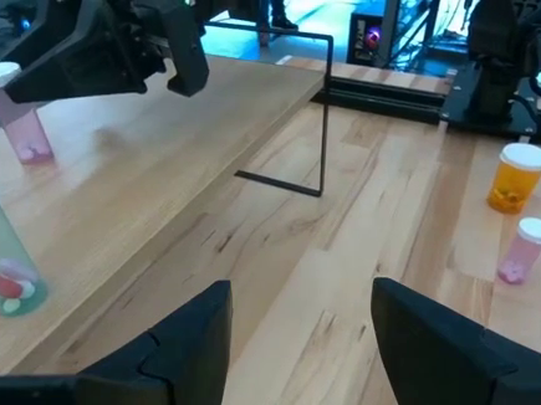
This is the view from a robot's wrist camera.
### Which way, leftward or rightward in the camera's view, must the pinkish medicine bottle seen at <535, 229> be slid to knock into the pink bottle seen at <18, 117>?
leftward

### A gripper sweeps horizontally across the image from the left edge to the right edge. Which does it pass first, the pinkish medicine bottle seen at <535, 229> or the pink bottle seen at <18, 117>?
the pink bottle

